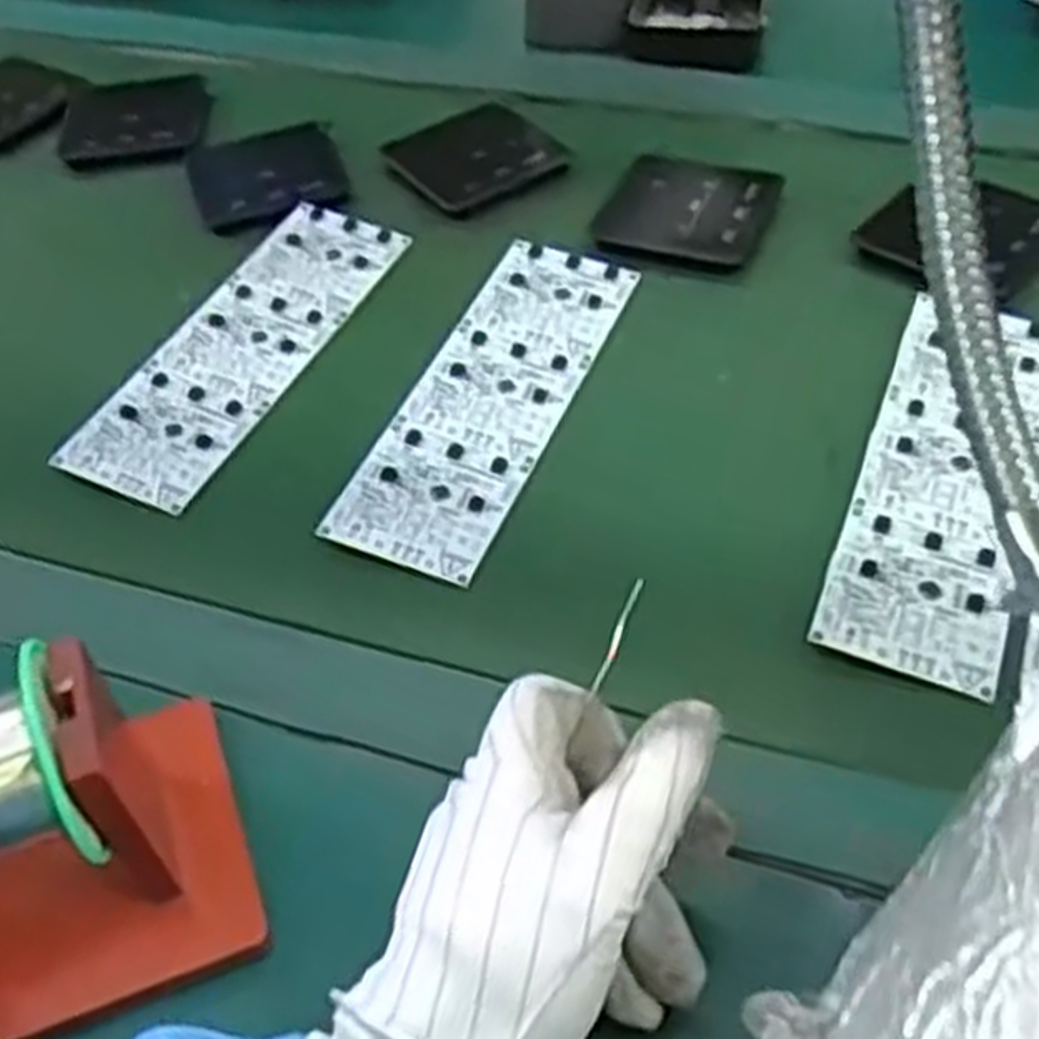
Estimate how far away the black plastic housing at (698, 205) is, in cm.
67.0
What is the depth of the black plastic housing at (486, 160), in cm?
71.6
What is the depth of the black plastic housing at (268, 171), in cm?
72.1
